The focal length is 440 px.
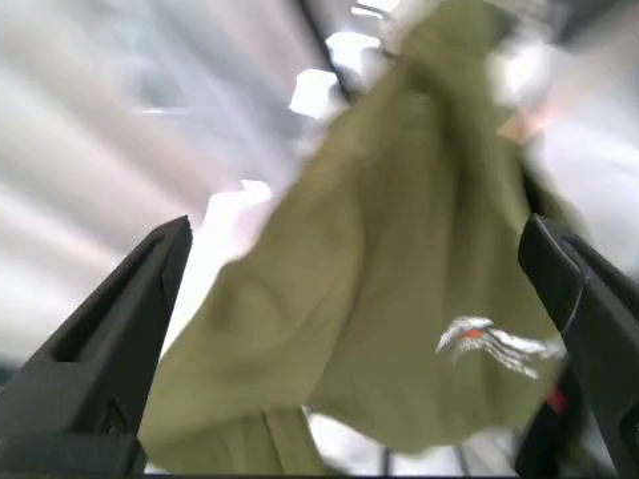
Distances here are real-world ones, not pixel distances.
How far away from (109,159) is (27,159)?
20.4 centimetres

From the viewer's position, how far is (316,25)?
158.9 centimetres

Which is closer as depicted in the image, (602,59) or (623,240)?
(623,240)

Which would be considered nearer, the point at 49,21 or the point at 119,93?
the point at 49,21

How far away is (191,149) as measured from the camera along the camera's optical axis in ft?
4.54

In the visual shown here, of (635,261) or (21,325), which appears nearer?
(635,261)

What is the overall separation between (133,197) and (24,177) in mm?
297

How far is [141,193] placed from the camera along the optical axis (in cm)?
130.8

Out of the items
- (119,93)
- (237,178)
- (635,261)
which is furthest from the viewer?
(237,178)

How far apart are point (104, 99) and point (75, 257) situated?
446 millimetres

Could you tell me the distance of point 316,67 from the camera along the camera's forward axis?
168.4 cm

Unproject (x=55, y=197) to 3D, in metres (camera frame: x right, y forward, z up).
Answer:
(-0.683, 1.115, 0.109)

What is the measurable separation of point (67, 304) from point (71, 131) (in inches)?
19.56

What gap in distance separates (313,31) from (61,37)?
88.0 centimetres

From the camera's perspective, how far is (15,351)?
118.1cm

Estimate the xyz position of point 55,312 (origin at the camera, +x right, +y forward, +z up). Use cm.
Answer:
(-75.4, 123.0, -20.7)

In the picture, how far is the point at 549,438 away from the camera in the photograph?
0.66m

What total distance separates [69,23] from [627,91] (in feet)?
4.68

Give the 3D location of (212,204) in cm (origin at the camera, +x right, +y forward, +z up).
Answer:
(-37.7, 153.5, 12.6)

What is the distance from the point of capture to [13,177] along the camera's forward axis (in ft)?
3.36

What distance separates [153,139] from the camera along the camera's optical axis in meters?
1.28

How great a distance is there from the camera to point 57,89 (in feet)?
3.39

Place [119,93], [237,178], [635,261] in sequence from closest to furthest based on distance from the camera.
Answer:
[635,261], [119,93], [237,178]
